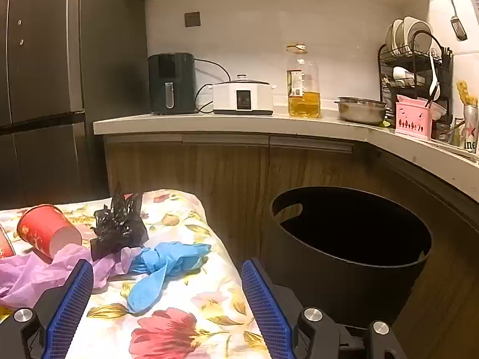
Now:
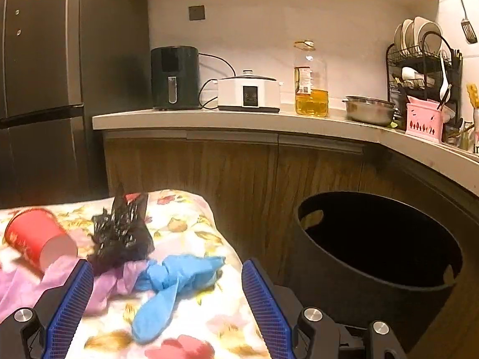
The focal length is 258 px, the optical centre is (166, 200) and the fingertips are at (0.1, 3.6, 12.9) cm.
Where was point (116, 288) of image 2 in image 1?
[114, 269]
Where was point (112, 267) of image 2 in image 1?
[111, 252]
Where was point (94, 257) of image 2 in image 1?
[96, 243]
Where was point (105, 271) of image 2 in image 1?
[105, 255]
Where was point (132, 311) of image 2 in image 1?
[128, 289]
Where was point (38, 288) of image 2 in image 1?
[49, 268]
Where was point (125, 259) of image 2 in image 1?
[122, 245]
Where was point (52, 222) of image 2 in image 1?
[59, 216]
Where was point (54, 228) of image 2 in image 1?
[61, 221]
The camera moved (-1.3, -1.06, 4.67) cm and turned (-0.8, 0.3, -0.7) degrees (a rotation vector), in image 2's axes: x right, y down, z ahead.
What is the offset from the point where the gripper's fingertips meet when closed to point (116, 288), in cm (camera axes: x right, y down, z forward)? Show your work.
In image 1: (114, 269)
Lens distortion: too large to triangulate
Depth ≈ 23.7 cm
Right of the camera ≈ -4.8 cm
Down from the camera ≈ 8.6 cm
From the fingertips = (right, down, depth) − fingertips = (-4.8, 8.6, 23.7) − (0.1, 3.6, 12.9) = (-4.9, 5.0, 10.8) cm
Is that point where the fingertips would close? no
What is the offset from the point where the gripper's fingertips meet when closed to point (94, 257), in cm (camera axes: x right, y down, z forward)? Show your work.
In image 1: (96, 243)
Lens distortion: small
Without the rotation = (96, 243) rotated by (0.8, -0.3, 0.7) degrees = (94, 239)
Shift in y = 239 − 257 = -18 px
Pixels from centre = 239 − 200 = 39 px
Depth = (focal length × move down − pixels from centre × move ahead) / shift = (258 × (-1.06) − 39 × 4.67) / (-18) = (-273.48 − 182.13) / (-18) = -455.61 / (-18) = 25.3 cm
Right of the camera ≈ -7.4 cm
Down from the camera ≈ 5.9 cm
From the fingertips = (right, down, depth) − fingertips = (-7.4, 5.9, 25.3) − (0.1, 3.6, 12.9) = (-7.5, 2.3, 12.4) cm
Is that point where the fingertips would close? no
